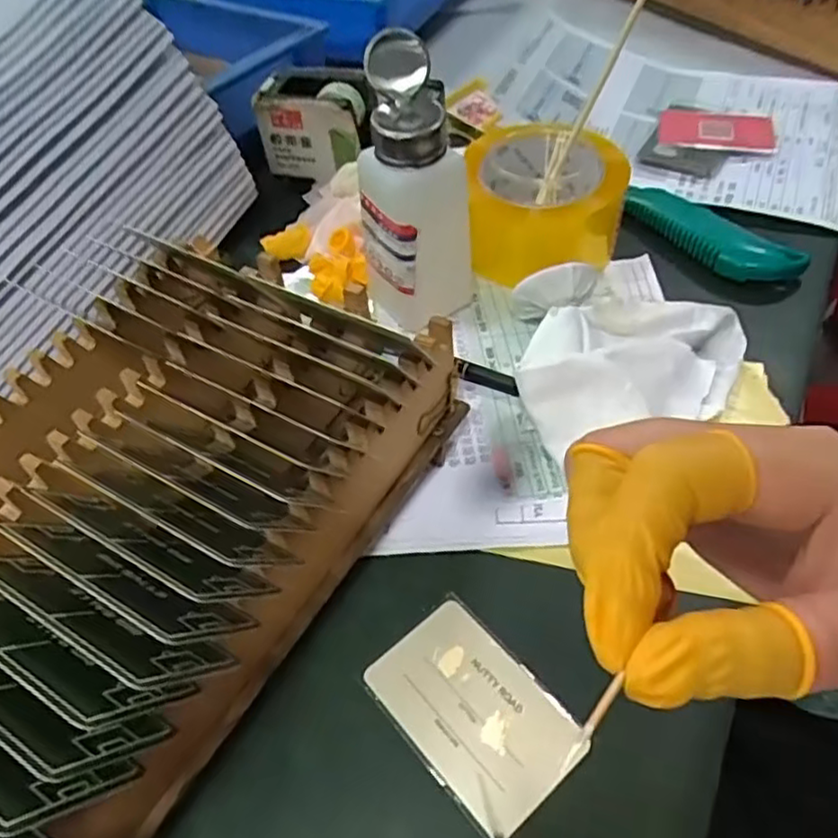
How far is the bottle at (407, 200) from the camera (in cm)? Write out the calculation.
Edge pixels: (397, 28), (416, 334)
True span ~ 17.6 cm
Span in pixels = sqrt((416 - 397)**2 + (334 - 28)**2) = 307 px
Focal length ~ 680 px
Distance = focal length * true span / span in pixels = 680 * 17.6 / 307 = 39.0 cm
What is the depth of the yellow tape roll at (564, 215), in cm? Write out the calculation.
Edge pixels: (467, 181), (629, 181)
True span ~ 11.0 cm
Span in pixels = 629 - 467 = 162 px
Distance = focal length * true span / span in pixels = 680 * 11.0 / 162 = 46.2 cm
